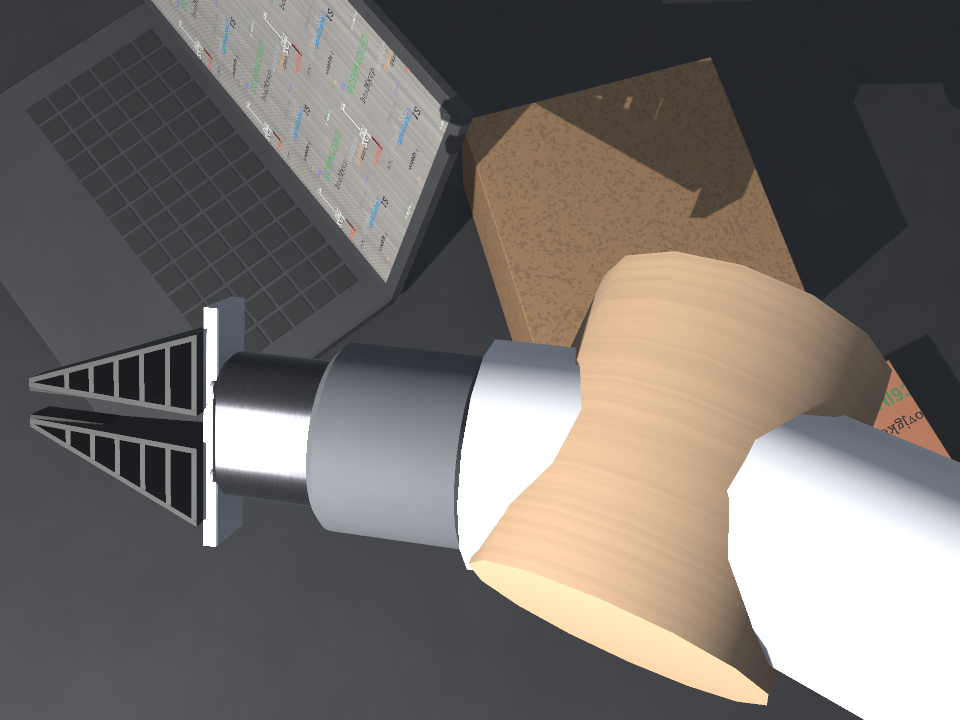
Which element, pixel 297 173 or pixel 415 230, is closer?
pixel 415 230

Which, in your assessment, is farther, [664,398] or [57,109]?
[57,109]

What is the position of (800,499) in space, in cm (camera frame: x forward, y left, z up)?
(36.1, -9.5, -4.1)

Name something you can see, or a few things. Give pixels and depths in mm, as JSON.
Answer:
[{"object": "box", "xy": [613, 192], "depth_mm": 795}]

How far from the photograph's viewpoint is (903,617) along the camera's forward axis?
1.102 feet

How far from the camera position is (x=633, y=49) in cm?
94.0

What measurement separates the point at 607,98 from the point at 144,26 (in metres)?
0.369

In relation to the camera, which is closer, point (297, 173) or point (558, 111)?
point (558, 111)

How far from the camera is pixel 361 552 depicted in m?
0.817

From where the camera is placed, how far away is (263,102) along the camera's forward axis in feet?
2.858

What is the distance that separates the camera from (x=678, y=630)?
360 millimetres

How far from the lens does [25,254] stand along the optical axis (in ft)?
2.863

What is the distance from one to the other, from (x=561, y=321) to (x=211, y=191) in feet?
0.954

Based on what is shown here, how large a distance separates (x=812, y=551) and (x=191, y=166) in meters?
0.651

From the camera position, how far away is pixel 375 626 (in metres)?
0.802

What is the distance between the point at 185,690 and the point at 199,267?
0.290 meters

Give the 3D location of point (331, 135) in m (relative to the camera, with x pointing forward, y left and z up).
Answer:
(0.822, 0.100, 0.151)

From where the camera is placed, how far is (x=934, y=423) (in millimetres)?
846
